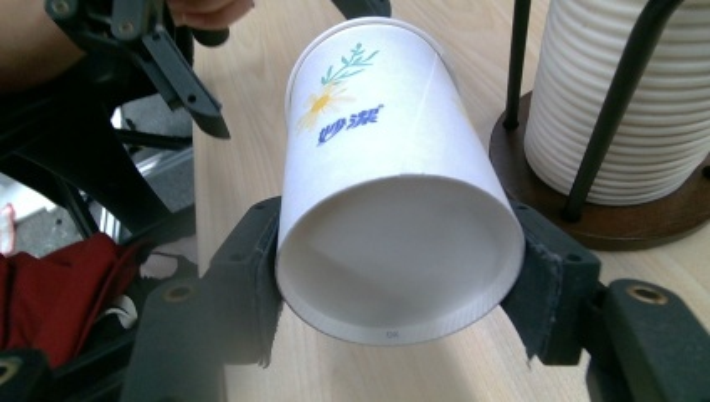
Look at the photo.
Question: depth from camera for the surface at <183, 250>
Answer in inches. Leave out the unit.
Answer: 14.2

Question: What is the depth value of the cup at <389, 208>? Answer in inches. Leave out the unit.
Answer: 2.4

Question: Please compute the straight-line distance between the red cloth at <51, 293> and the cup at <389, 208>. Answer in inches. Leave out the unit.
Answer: 13.2

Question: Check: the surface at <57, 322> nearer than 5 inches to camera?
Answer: No

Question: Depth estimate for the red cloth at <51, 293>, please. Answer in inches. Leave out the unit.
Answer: 11.1

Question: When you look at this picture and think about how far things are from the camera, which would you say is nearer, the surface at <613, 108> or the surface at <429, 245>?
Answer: surface at <429, 245>

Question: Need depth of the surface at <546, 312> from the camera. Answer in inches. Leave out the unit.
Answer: 2.7

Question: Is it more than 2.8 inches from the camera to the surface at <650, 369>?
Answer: No

